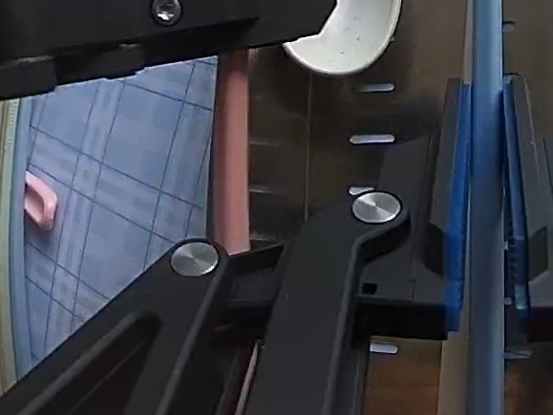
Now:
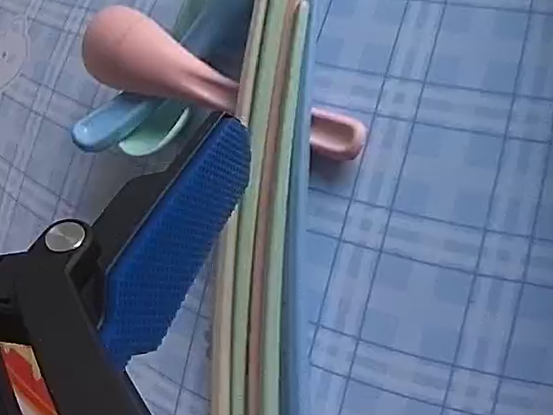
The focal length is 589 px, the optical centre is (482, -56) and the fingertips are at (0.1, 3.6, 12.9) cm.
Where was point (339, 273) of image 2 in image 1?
[52, 325]
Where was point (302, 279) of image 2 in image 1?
[25, 325]
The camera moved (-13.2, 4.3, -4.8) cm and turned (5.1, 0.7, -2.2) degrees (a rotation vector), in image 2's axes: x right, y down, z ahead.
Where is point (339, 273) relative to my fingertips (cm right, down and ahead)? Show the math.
In image 1: (52, 325)
Lens distortion: too large to triangulate
Depth by eye ≈ 18.5 cm
Right of the camera ≈ -5.2 cm
Down from the camera ≈ 12.0 cm
Offset = (right, down, depth) - fingertips = (-5.2, 12.0, 18.5) - (0.1, 3.6, 12.9) = (-5.3, 8.4, 5.6) cm
Would closing now pinch that exact spot? no
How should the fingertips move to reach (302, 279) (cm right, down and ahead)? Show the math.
In image 1: (25, 325)
Lens distortion: too large to triangulate
Depth by eye ≈ 17.9 cm
Right of the camera ≈ -6.4 cm
Down from the camera ≈ 12.0 cm
Offset = (right, down, depth) - fingertips = (-6.4, 12.0, 17.9) - (0.1, 3.6, 12.9) = (-6.5, 8.4, 5.0) cm
Would closing now pinch that exact spot? no
